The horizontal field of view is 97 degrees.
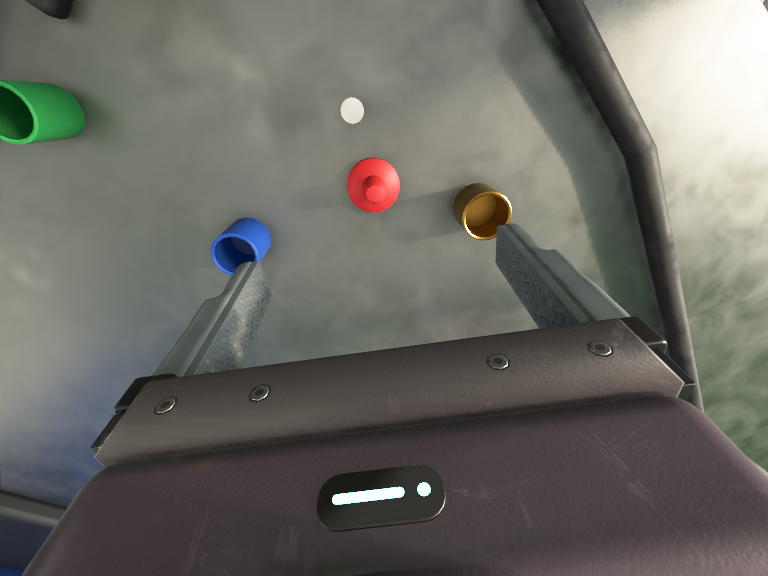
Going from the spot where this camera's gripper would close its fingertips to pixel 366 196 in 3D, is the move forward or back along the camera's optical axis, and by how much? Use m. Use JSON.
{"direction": "forward", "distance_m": 0.119}

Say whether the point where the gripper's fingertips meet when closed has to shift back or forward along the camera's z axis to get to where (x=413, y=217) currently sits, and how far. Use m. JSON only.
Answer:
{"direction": "forward", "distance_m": 0.166}

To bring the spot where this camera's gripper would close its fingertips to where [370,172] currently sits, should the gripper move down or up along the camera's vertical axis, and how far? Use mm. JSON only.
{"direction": "up", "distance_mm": 88}

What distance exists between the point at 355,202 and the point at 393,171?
0.044 m

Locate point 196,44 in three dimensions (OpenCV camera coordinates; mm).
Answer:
(-141, -183, 256)

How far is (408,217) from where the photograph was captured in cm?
32.9

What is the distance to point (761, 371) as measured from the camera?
18.08 inches

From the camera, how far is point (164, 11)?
246mm

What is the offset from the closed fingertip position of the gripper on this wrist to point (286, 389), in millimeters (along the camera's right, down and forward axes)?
(-18, 34, -91)

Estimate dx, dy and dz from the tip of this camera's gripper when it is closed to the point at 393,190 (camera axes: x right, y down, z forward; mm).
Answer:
(11, -75, 143)

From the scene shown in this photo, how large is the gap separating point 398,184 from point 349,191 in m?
0.045

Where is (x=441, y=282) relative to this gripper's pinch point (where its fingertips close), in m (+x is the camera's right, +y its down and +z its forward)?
(0.064, 0.007, 0.202)

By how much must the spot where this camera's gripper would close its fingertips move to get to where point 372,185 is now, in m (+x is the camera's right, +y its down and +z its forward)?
(-0.007, -0.071, 0.115)

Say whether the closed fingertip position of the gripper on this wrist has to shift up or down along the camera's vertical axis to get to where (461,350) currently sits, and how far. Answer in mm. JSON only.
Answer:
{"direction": "down", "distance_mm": 26}

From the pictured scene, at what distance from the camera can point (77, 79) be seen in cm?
26.2

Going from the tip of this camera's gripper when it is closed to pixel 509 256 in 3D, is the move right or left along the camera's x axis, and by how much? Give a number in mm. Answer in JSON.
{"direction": "right", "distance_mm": 55}

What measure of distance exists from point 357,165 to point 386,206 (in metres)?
0.044

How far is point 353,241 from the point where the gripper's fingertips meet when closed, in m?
0.180

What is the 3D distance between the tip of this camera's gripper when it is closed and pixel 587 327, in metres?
0.102

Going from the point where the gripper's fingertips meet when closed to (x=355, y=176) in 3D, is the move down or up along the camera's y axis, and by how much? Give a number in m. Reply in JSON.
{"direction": "up", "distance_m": 0.085}
